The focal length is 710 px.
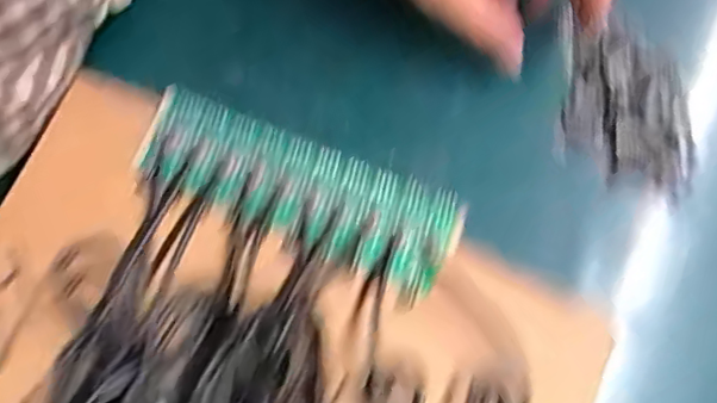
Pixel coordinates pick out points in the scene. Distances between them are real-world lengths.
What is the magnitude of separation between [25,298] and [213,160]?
96 mm

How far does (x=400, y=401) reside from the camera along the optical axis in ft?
0.920

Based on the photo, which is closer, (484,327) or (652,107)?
(484,327)

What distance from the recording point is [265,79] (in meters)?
0.356

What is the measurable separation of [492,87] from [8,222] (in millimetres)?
241

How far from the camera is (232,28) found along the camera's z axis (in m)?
0.358

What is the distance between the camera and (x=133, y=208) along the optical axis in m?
0.296

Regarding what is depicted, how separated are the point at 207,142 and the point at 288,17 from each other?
0.091 meters

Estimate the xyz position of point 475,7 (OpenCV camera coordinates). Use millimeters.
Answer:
(53, -89, 329)

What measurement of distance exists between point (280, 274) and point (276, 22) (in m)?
0.137

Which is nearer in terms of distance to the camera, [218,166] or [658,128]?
[218,166]

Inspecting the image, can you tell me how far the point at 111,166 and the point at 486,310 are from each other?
0.169 meters

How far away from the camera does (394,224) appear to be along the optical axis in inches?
11.95

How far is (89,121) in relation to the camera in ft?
0.997

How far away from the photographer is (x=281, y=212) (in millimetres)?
302

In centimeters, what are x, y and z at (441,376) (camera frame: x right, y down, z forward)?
(3.3, 6.9, 28.7)

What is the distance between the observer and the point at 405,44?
37.2 cm

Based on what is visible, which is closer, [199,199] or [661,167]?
[199,199]

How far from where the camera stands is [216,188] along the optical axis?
0.988 feet

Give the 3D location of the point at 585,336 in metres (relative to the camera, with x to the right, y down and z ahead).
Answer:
(0.097, 0.058, 0.315)

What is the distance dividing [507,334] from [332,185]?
94mm
